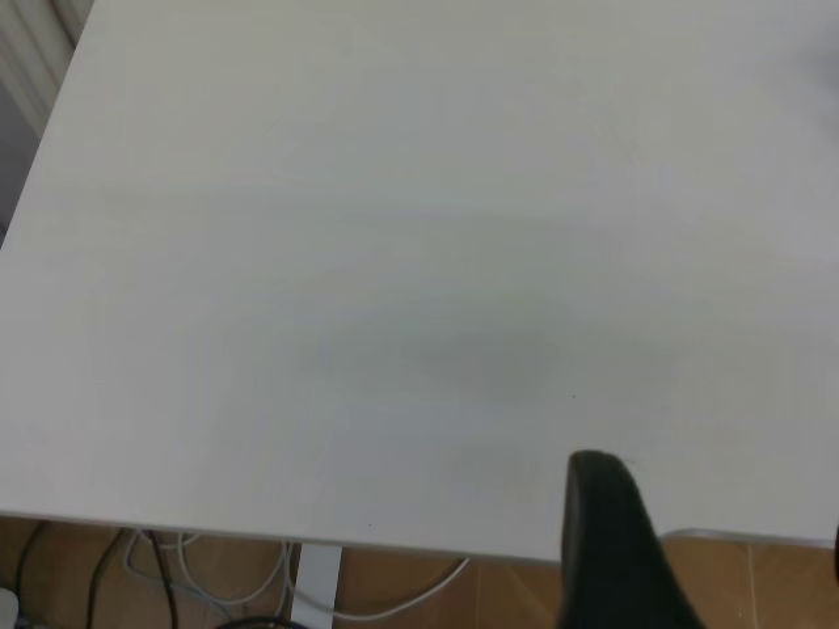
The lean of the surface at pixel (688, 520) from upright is 90°.
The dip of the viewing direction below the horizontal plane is 62°.
